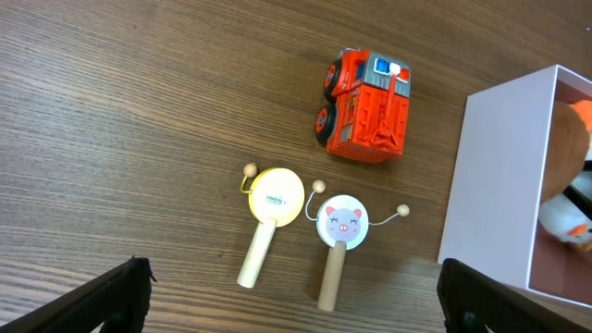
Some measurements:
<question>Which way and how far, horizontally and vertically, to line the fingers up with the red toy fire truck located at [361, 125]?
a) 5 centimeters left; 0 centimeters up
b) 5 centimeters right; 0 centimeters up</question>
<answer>b)</answer>
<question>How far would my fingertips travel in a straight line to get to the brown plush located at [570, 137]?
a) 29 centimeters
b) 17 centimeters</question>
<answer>a)</answer>
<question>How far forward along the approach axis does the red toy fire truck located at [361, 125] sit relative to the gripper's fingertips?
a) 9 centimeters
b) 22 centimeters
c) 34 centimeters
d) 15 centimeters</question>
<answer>d)</answer>
